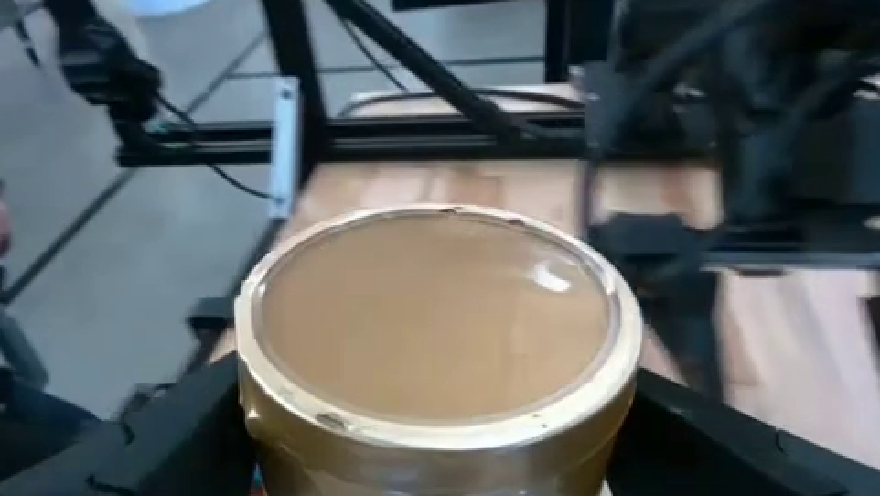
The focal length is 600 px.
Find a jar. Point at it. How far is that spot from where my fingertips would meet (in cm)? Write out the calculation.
Where the fingertips would meet: at (432, 378), depth ≈ 10.9 cm
Jar: at (438, 357), depth ≈ 8.4 cm
Ahead = object depth - fingertip depth = 8.4 - 10.9 = -2.5 cm
Right of the fingertips ≈ -0.2 cm
Down from the fingertips ≈ -0.7 cm
Straight-line distance = √(ahead² + right² + down²) = √((-2.5)² + (-0.2)² + (-0.7)²) = 2.6 cm
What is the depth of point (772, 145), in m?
0.248
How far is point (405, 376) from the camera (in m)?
0.082
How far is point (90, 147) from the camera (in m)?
2.875
